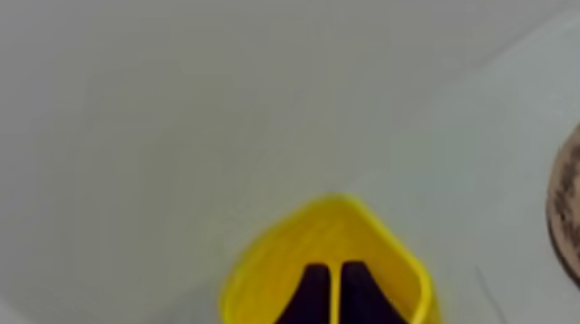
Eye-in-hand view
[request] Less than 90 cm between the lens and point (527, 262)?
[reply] Yes
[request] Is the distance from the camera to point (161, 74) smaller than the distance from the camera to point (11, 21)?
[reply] No
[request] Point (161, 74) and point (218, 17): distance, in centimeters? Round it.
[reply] 10 cm
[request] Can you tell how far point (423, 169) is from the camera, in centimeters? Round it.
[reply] 68 cm
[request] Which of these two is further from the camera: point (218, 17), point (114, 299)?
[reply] Point (114, 299)
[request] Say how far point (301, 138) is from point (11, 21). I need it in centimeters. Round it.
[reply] 42 cm
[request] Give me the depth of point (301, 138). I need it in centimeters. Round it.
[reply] 71 cm
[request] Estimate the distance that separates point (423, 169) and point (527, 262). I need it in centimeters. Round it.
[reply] 22 cm
